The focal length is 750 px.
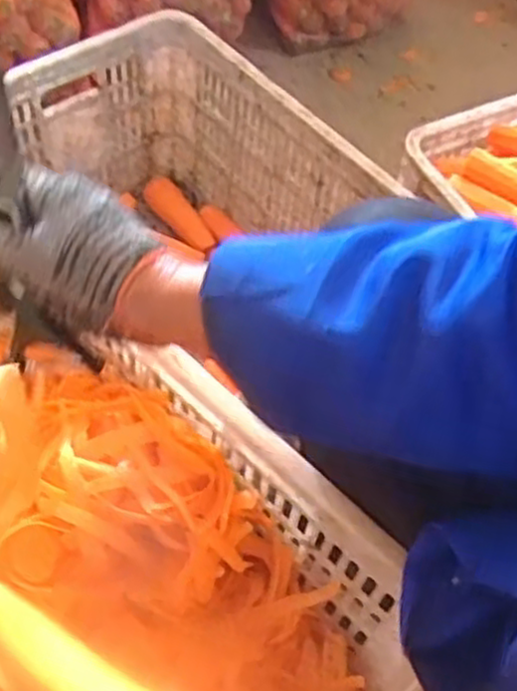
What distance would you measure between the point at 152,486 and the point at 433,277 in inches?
12.73

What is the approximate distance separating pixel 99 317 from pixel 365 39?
1193 mm

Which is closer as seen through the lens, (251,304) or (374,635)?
(251,304)

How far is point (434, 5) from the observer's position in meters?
1.475

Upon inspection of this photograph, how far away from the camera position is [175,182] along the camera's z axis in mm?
1186

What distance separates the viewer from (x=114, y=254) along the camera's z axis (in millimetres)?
426

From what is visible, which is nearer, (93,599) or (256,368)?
(256,368)

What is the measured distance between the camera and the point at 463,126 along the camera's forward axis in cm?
92.9

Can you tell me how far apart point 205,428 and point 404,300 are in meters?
0.297

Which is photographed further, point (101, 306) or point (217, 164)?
point (217, 164)

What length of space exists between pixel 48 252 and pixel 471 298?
0.230 meters

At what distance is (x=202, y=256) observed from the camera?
1.083 m

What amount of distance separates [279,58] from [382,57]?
231 millimetres

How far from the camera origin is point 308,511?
576mm

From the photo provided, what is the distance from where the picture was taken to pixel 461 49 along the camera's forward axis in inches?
58.10

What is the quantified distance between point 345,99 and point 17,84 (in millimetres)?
635

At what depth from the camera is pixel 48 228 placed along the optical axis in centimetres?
42.9

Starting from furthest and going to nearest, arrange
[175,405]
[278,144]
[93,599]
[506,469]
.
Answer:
[278,144] > [175,405] > [93,599] > [506,469]

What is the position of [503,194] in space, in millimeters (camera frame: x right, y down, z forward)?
(267, -161, 861)

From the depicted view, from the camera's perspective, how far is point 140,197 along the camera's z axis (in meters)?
1.147

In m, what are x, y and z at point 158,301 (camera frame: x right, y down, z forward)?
(-0.056, -0.023, 0.421)

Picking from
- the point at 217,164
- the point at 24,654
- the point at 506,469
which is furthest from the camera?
the point at 217,164

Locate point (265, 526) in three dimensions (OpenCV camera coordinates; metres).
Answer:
(0.006, 0.160, 0.652)
